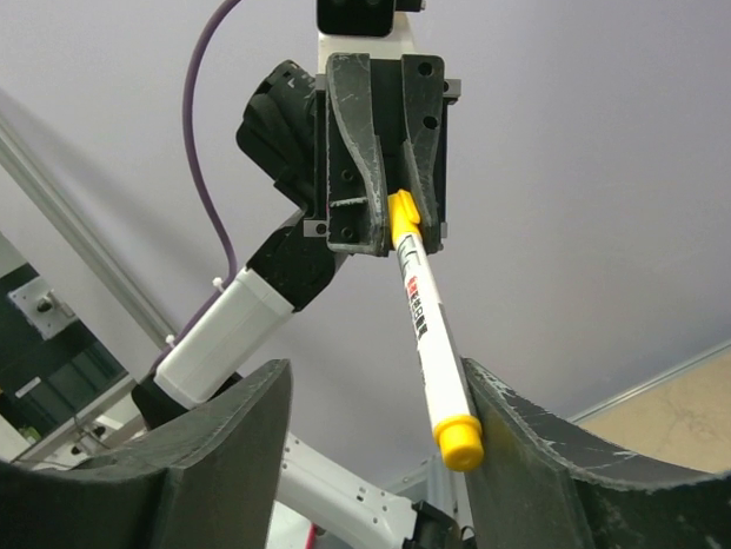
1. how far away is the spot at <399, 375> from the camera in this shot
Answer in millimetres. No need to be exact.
~809 millimeters.
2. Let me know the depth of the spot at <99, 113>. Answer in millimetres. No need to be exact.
~709 millimeters.
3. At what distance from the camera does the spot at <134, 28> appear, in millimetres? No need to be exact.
~664 millimeters.
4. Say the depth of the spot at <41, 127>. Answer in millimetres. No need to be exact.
~727 millimeters.
